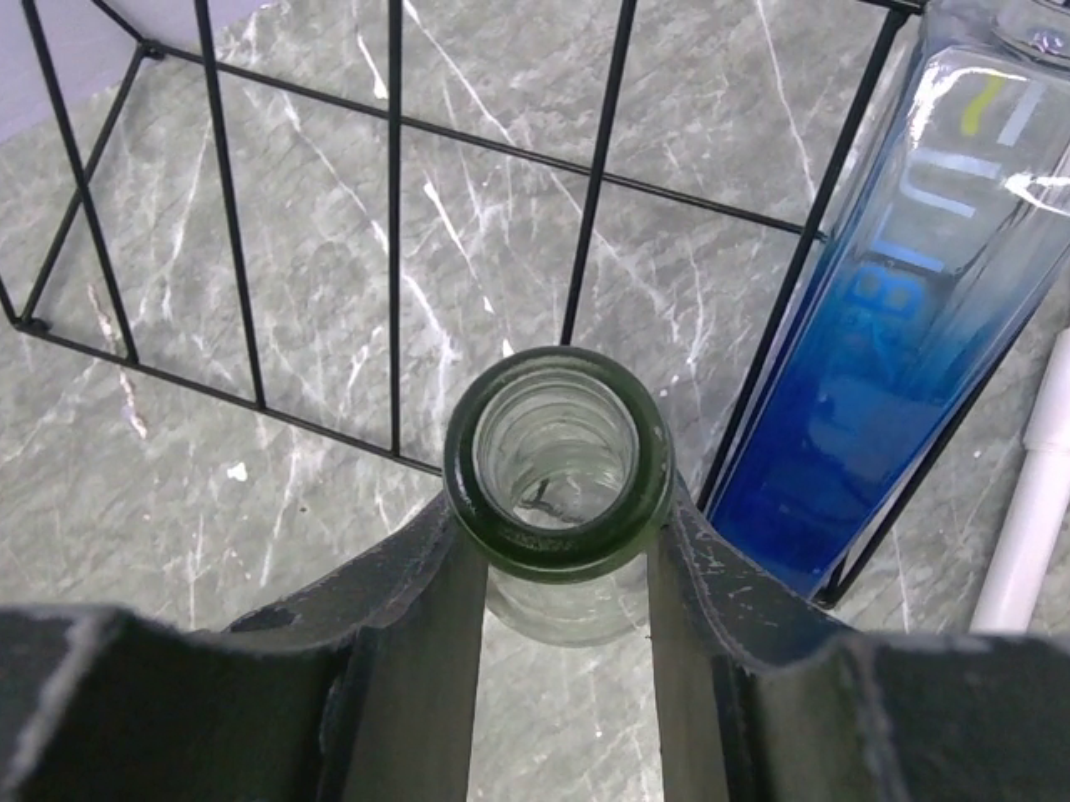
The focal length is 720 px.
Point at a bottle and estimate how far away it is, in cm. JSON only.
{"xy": [1007, 149], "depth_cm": 18.5}
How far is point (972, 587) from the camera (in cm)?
39.8
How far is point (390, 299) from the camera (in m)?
0.430
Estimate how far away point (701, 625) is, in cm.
7.5
